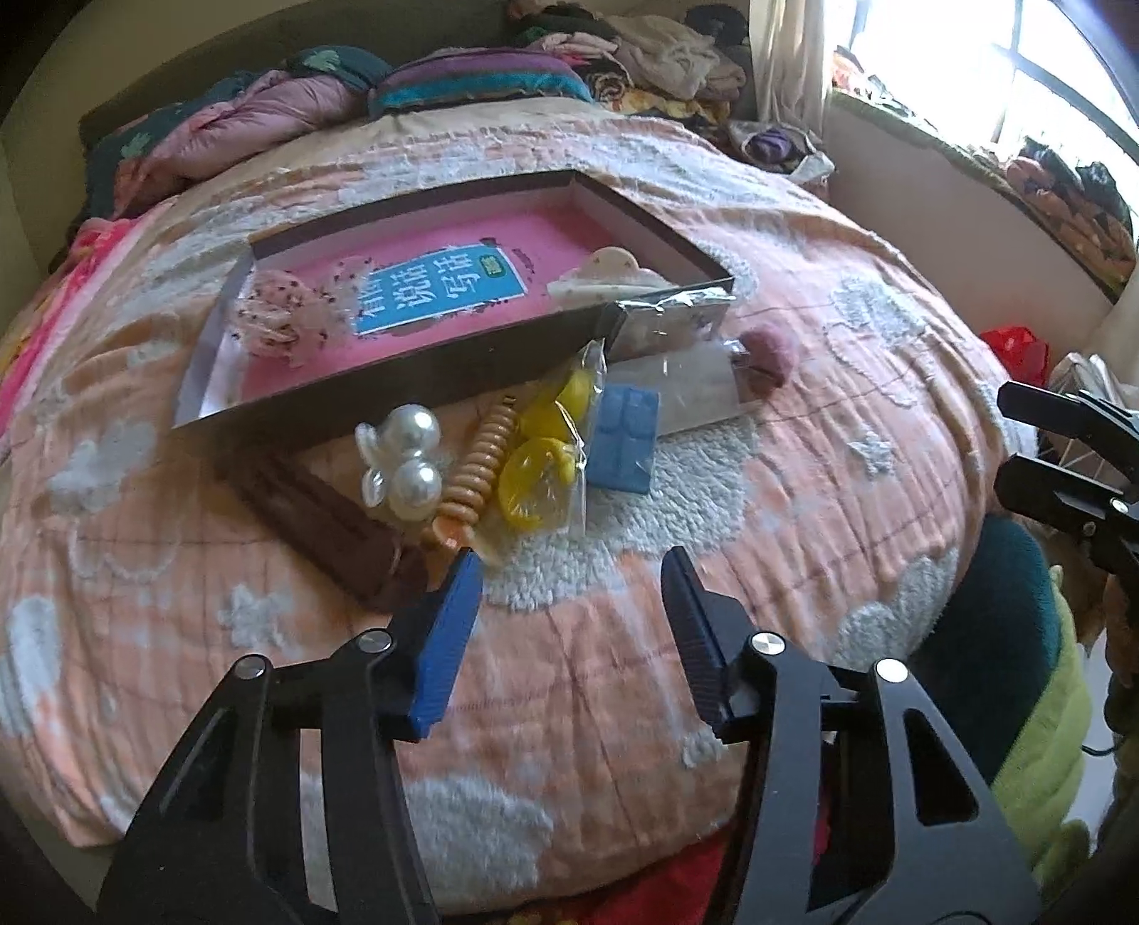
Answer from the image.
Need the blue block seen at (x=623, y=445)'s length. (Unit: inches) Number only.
1.7
